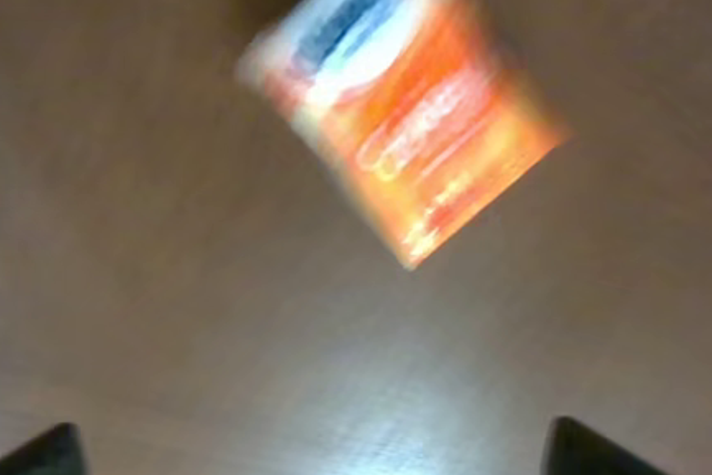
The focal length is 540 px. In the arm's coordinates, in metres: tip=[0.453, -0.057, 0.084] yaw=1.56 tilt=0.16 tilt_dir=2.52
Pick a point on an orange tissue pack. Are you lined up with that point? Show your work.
Orange tissue pack: at (388, 84)
Where the gripper would land: (290, 274)
Gap right in the image ≈ 0.022 m
Gap up in the image ≈ 0.061 m
Image right, in the arm's axes = (cos(yaw), sin(yaw)) = (cos(1.56), sin(1.56)) = (0.011, 1.000)
Image up, in the arm's axes = (-sin(yaw), cos(yaw)) = (-1.000, 0.011)
Move = gap right × image right + gap up × image up = 0.022 × (0.011, 1.000) + 0.061 × (-1.000, 0.011) = (-0.061, 0.023) m
New position = tip + move = (0.453, -0.057) + (-0.061, 0.023) = (0.392, -0.034) m
Distance to move = √((-0.061)² + 0.023²) = 0.065 m
Lined up (within 0.02 m)? 0.065 ≥ 0.02, so no
